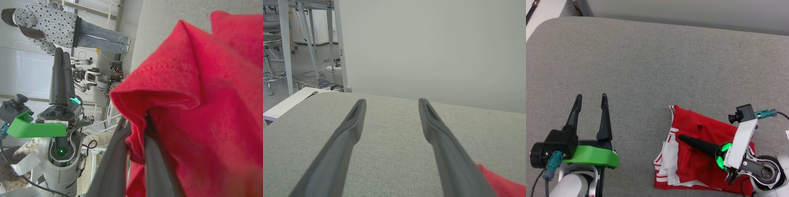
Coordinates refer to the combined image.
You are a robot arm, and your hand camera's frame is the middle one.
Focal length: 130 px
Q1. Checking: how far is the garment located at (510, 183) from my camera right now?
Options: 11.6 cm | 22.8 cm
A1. 22.8 cm

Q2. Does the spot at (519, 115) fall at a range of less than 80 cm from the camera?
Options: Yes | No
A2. Yes

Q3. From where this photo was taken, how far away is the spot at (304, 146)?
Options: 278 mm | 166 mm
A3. 278 mm

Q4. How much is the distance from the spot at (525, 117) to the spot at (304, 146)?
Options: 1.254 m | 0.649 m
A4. 0.649 m

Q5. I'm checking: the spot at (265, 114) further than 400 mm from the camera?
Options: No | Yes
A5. Yes

